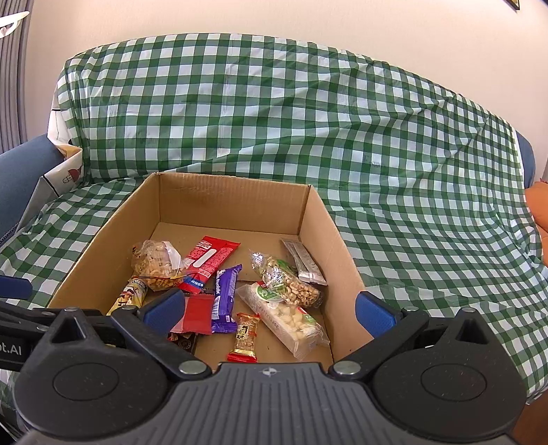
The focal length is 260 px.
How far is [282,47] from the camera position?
1.947 feet

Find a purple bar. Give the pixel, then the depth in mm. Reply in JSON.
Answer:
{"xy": [226, 297], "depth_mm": 305}

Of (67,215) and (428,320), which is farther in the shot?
(67,215)

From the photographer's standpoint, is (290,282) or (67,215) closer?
(290,282)

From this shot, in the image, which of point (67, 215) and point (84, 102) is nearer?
point (67, 215)

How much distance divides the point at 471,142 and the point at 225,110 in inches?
33.40

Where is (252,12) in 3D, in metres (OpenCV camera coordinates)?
(-0.063, -0.657, 0.617)

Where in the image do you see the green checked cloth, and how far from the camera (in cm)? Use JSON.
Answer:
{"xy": [430, 241], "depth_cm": 60.0}

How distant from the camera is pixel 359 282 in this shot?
0.788 feet

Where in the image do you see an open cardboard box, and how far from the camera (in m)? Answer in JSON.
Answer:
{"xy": [234, 195], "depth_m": 0.446}

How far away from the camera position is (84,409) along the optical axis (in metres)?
0.032

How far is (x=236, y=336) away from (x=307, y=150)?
51.1 cm

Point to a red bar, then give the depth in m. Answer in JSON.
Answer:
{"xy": [210, 258], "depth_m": 0.372}

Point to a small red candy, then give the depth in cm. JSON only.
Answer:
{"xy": [245, 337], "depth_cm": 26.7}

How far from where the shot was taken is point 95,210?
50.3 cm

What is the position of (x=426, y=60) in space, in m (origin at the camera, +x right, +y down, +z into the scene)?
(0.559, -0.600, 0.702)

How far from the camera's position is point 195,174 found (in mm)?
425

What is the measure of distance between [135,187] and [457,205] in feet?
3.236

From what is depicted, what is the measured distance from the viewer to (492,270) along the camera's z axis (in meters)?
0.512

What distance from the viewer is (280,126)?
2.078 feet

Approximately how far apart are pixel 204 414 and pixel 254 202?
423 millimetres

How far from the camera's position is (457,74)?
0.723 m

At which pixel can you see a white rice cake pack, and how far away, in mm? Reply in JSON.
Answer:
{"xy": [290, 320], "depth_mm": 278}
